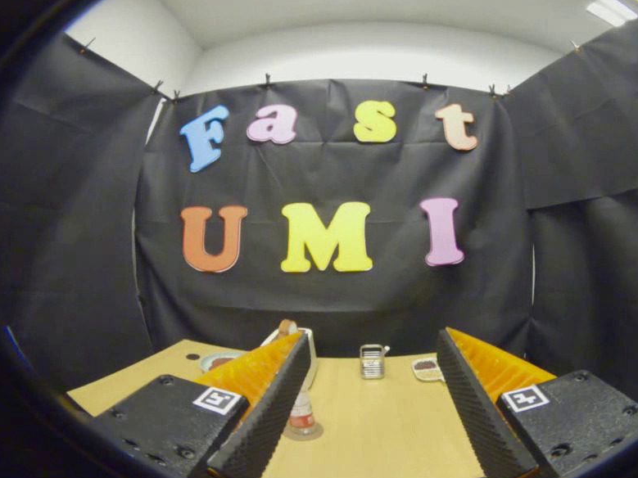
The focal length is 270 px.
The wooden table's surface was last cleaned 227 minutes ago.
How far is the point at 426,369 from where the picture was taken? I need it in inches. Approx. 26.4 inches.
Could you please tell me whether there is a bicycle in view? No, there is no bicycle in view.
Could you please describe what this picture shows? A gripper with two orange and black fingers is held over a light wooden table with a few small items on it, in front of a black backdrop decorated with colourful letters.
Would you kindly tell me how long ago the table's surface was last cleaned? It was last cleaned 227 minutes ago.
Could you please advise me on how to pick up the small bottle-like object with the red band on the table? Please grip it gently around its sides and keep it upright as you lift it.
